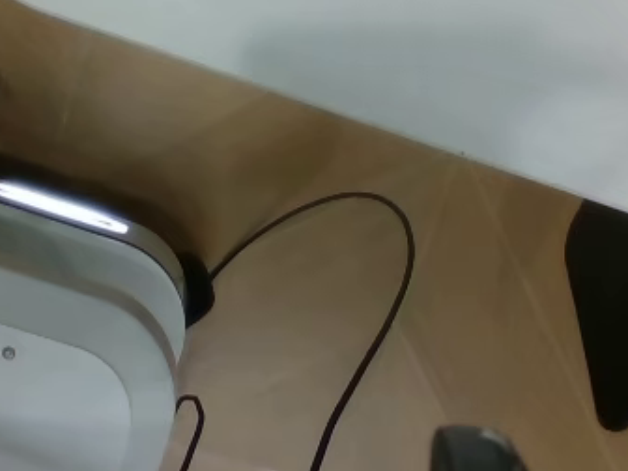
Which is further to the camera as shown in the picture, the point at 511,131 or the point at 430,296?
the point at 430,296

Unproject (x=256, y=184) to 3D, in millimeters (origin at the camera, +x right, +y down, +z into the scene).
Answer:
(-66, -60, 1317)

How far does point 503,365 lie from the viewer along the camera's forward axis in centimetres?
137.9

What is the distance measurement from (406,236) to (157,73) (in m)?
0.345

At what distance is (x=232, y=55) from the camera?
14.93 inches

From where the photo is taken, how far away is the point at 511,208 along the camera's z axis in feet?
4.403

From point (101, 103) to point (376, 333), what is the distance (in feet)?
1.383

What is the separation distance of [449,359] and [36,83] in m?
0.583

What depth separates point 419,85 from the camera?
38.5 cm

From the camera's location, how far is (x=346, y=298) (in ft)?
4.430

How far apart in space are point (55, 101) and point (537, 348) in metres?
0.634

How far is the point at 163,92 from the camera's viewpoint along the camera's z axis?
1290mm

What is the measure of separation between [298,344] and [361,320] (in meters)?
0.080

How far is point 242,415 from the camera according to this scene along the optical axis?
137.0 centimetres

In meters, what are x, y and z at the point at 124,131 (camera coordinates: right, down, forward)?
(-0.219, -0.120, 1.296)

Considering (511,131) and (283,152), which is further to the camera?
(283,152)

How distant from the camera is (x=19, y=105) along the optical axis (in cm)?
128.3

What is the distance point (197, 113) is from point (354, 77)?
930 millimetres

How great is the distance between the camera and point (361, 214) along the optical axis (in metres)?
1.332

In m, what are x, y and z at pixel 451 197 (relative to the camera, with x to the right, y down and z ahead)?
(0.158, -0.045, 1.335)

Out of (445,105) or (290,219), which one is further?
(290,219)
